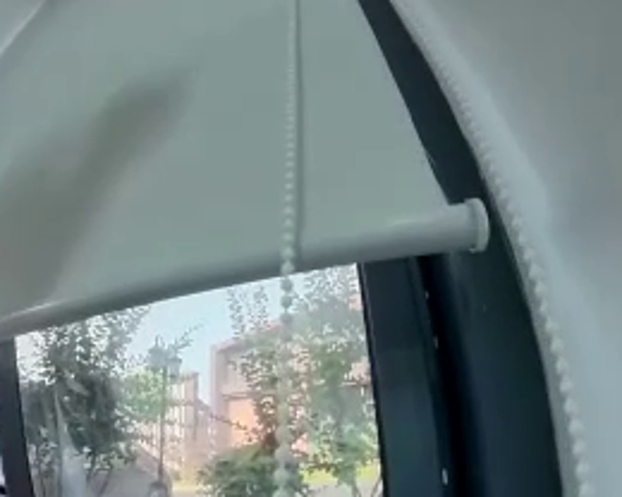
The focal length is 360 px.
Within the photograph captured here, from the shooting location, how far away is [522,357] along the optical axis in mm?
158

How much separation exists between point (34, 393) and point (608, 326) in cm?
73.5

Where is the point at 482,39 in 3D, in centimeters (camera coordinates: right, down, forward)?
(9.1, -11.6, 18.5)

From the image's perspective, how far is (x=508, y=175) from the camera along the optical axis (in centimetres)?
18.5

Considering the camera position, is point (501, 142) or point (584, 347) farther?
point (501, 142)

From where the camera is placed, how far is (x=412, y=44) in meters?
0.31

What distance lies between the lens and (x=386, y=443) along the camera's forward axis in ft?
0.59

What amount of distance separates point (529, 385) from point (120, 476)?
0.54 metres

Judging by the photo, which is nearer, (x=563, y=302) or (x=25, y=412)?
(x=563, y=302)

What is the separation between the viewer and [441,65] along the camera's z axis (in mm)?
261

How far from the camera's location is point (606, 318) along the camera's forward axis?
109 mm

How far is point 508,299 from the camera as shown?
175 mm

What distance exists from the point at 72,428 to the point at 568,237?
0.65 meters

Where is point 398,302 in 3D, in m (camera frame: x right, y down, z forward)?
(0.055, 0.032, 0.224)

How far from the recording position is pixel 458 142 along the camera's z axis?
0.778 feet

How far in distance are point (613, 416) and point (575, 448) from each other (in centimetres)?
3.3

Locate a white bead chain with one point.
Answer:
(283,402)
